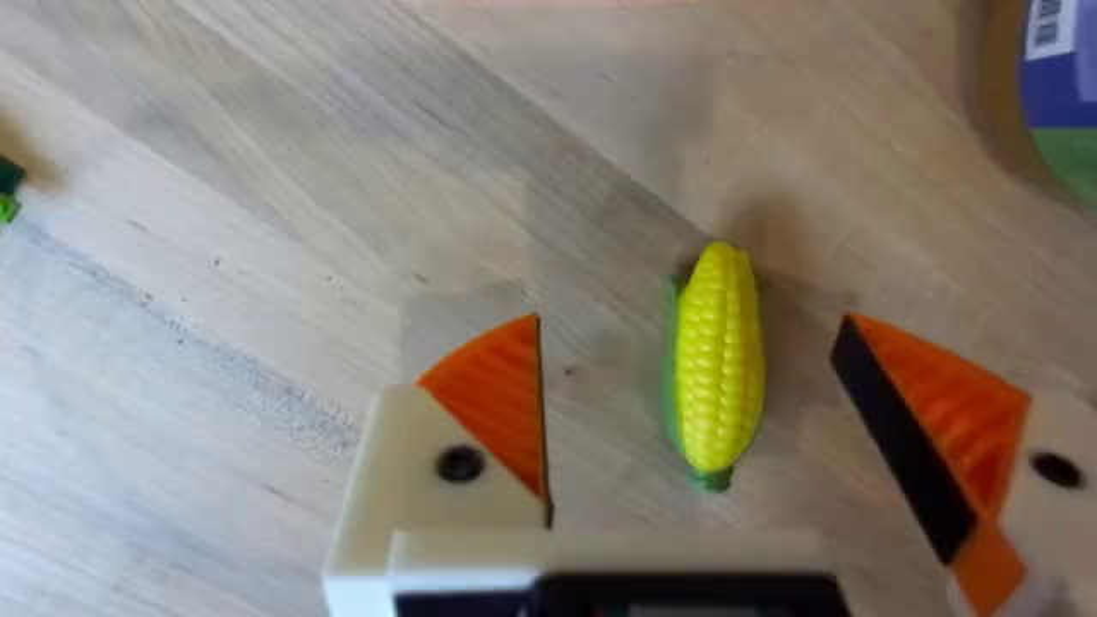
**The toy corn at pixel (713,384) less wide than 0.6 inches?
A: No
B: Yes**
A

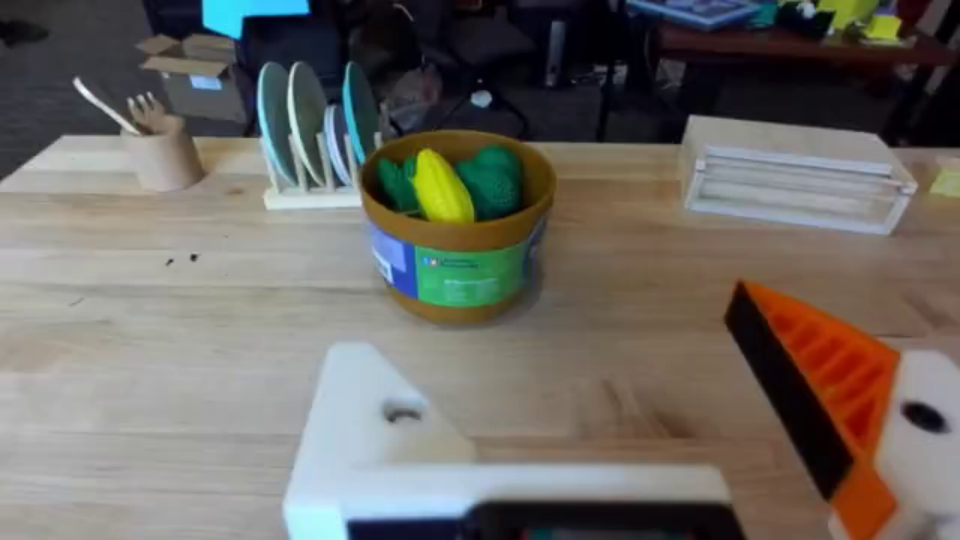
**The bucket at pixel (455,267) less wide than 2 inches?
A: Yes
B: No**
B

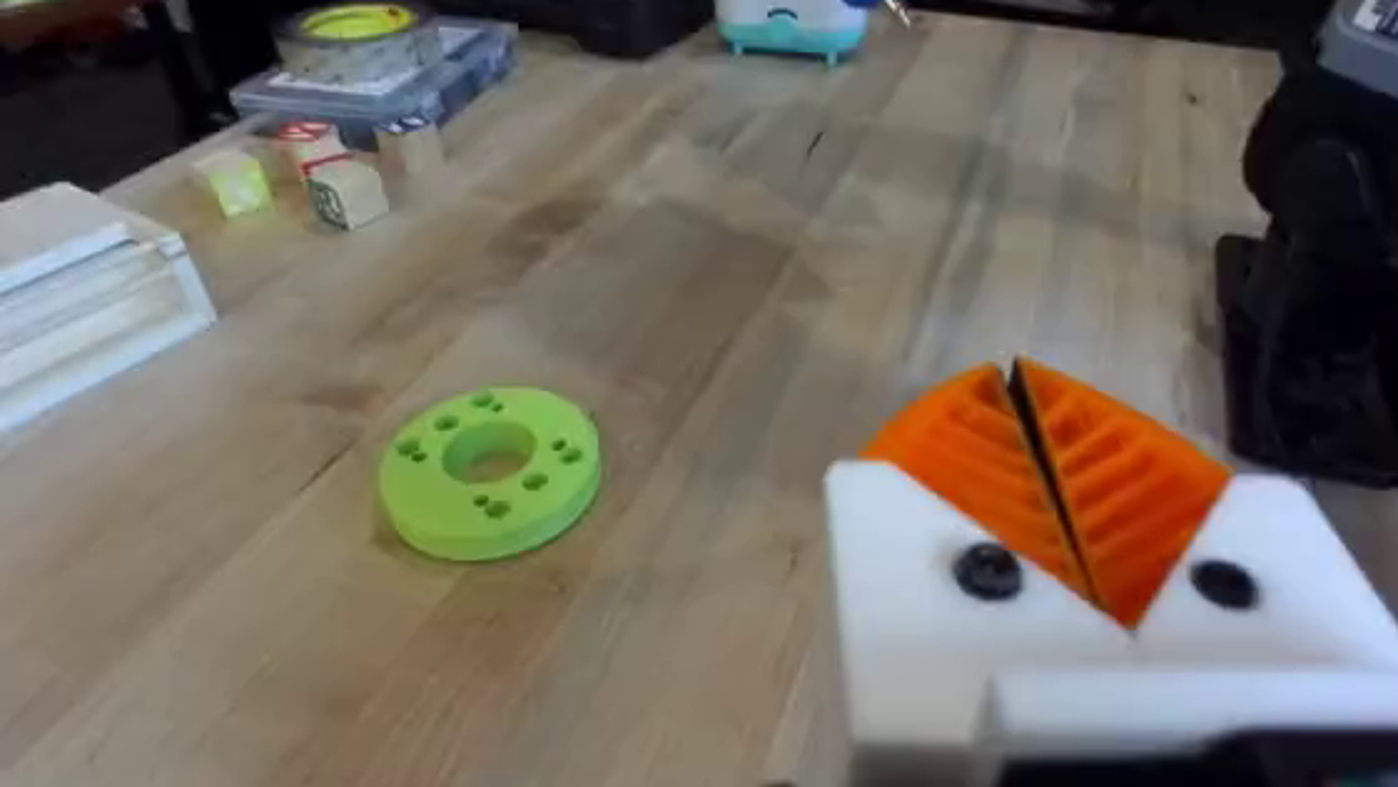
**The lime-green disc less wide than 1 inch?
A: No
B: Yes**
A

